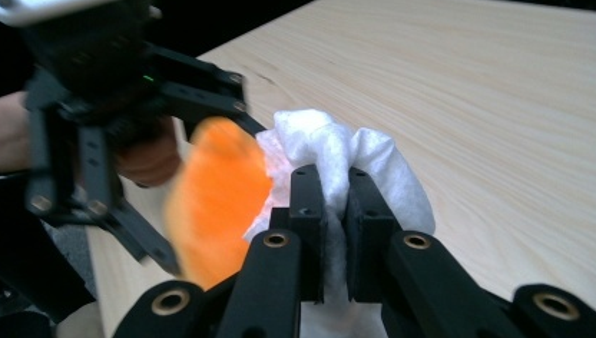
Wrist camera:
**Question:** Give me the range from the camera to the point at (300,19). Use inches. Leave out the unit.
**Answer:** 21.9

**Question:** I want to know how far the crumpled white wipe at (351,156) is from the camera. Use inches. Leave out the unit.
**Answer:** 4.1

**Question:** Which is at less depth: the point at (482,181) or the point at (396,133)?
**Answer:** point at (482,181)

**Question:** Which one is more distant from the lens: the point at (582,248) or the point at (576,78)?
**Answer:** point at (576,78)

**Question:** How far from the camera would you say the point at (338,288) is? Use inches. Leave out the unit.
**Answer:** 3.4

